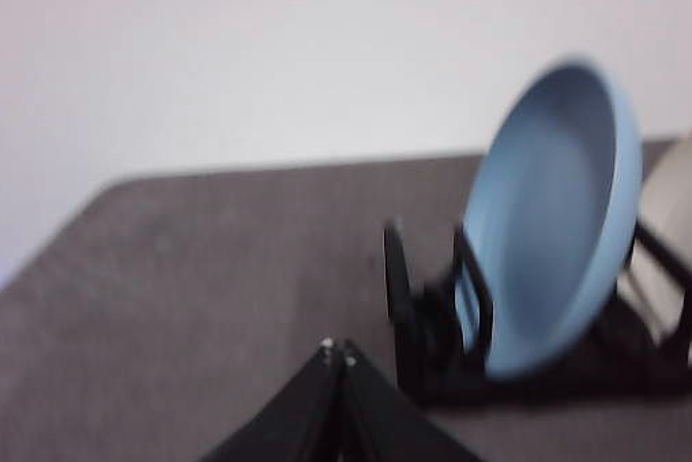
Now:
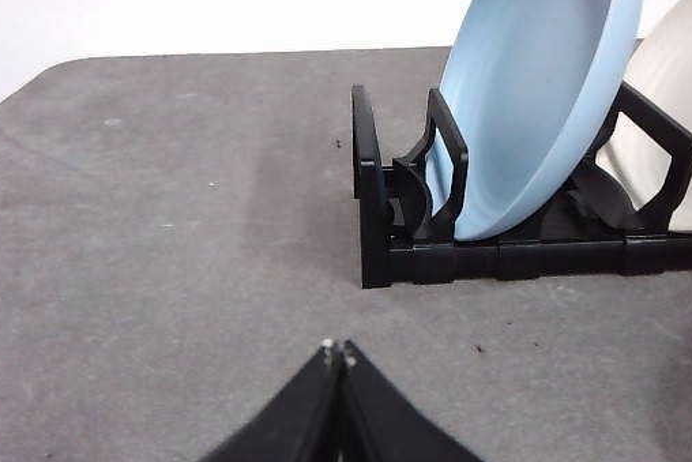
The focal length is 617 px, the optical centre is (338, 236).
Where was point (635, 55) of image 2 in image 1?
[649, 186]
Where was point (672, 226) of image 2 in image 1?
[691, 363]
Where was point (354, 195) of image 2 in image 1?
[389, 322]
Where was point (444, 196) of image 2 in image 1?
[474, 332]
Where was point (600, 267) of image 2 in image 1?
[625, 400]
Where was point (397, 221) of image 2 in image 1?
[430, 350]
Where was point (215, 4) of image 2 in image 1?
[256, 127]
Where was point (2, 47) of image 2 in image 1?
[62, 170]
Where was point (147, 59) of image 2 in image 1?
[194, 176]
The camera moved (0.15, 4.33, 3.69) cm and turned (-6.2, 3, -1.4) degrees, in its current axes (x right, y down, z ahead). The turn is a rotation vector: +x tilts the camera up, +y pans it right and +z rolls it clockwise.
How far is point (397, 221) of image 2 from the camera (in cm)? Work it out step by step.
In image 1: (430, 350)
Lens distortion: small
Without the rotation = (430, 350) rotated by (6.2, -3, 1.4) degrees = (394, 283)
Disparity in y = 283 - 221 = 62 px
Pixels from centre = 283 - 236 = 47 px
Depth = (focal length × move down - pixels from centre × move ahead) / disparity = (617 × 4.33 - 47 × 3.69) / 62 = (2671.61 - 173.43) / 62 = 2498.18 / 62 = 40.3 cm
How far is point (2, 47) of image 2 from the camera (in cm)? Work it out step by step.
In image 1: (62, 170)
Lens distortion: small
Without the rotation = (62, 170) rotated by (6.2, -3, 1.4) degrees = (19, 91)
Disparity in y = 91 - 47 = 44 px
Pixels from centre = 91 - 236 = -145 px
Depth = (focal length × move down - pixels from centre × move ahead) / disparity = (617 × 4.33 - (-145) × 3.69) / 44 = (2671.61 - (-535.05)) / 44 = 3206.66 / 44 = 72.9 cm
